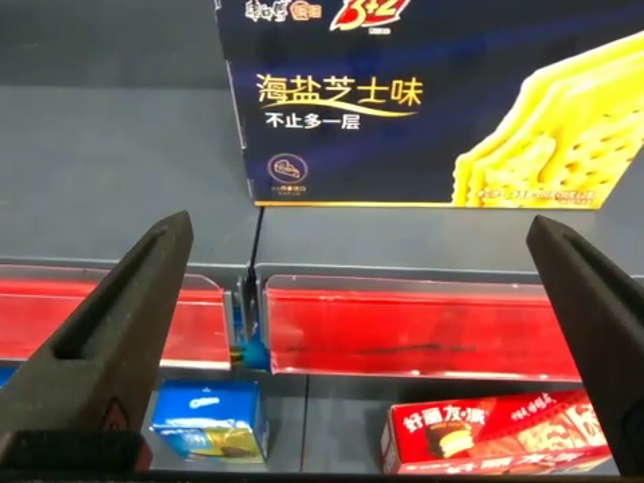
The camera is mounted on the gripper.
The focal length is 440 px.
Question: Find the depth of the point at column 537, row 129. I need it in centimetres.
Answer: The depth is 16.8 cm.

Question: How far into the scene is the navy cracker box @ column 468, row 108, counting from the camera (centimetres)?
Answer: It's 16.2 cm away.

Question: Which is closer to where the photo was taken from, the point at column 299, row 324 or the point at column 38, row 122?
Answer: The point at column 299, row 324 is closer.

Question: Find the distance between the red shelf-edge strip @ column 442, row 329 and the camera. I need it in centimetres.
Answer: 18.2 cm or so.

Question: camera to the point at column 302, row 173 distance pls
I need it in centimetres.
Answer: About 18.9 cm.

Question: How much distance separates the camera from the point at column 301, row 235 (centimetres)?
Answer: That's 19.6 cm.

Question: In this picture, how far from the camera is the point at column 353, row 301 (centimetres)?
Answer: Estimated at 17.8 cm.

Question: depth of the point at column 32, row 250
I need it in centimetres.
Answer: About 19.5 cm.

